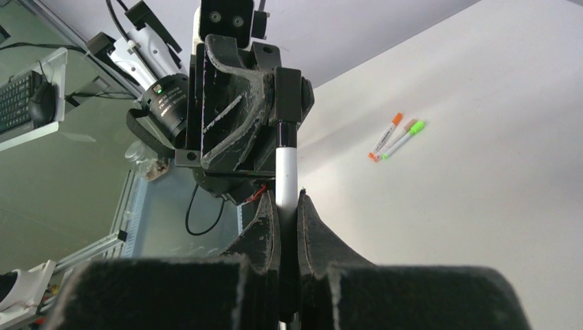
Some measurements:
1. If I'm looking through this camera, how far away is the surface at (424, 176) in cm? Roughly is fine.
54 centimeters.
2. what is distance between the orange pen seen at (385, 137) and the black cap seen at (287, 134)
In cm, please. Roughly is fine.
54 centimeters.
3. Checking: how far is the surface at (138, 229) from my camera right now in cm? Roughly is fine.
83 centimeters.
4. How far away from the viewer does the orange pen seen at (385, 137) sit in cm? Roughly is fine.
62 centimeters.
5. Tell which is farther away: the surface at (199, 234) or the black cap seen at (287, 134).
The surface at (199, 234).
6. What's the spatial distance between the surface at (138, 229) and the surface at (424, 176) in cm? Roughly is fine.
75 centimeters.
